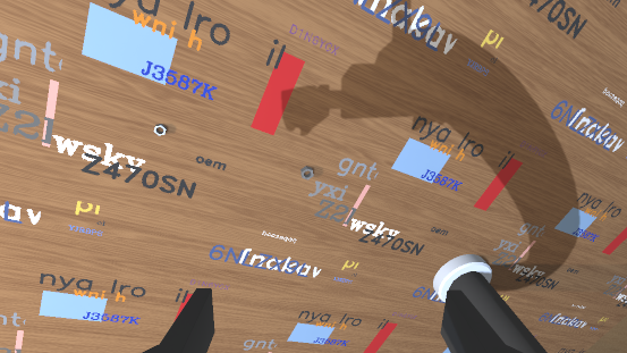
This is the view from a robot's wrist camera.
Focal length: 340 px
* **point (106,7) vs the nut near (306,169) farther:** The nut near (306,169).
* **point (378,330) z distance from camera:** 560 mm.
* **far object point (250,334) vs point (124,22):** Point (250,334).
